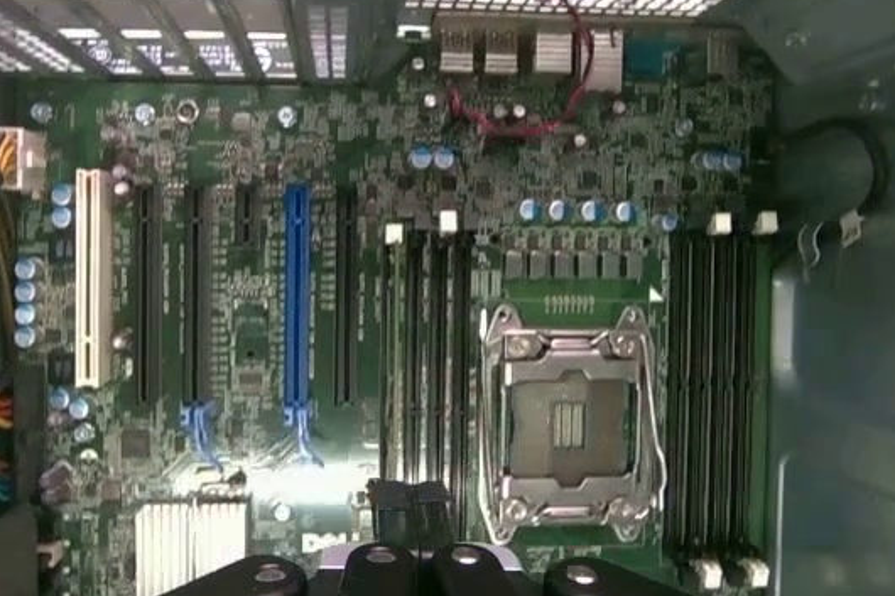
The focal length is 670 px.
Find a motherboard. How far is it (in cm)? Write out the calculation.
Position in the image: (294, 294)
Edges: (17, 343), (767, 321)
Size in pixels = √((767 − 17)² + (343 − 321)²) = 750 px
True size ≈ 31.7 cm
Depth = focal length × true size / size in pixels = 670 × 31.7 / 750 = 28.3 cm
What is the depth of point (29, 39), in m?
0.221
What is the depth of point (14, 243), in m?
0.271
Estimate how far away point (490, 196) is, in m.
0.284
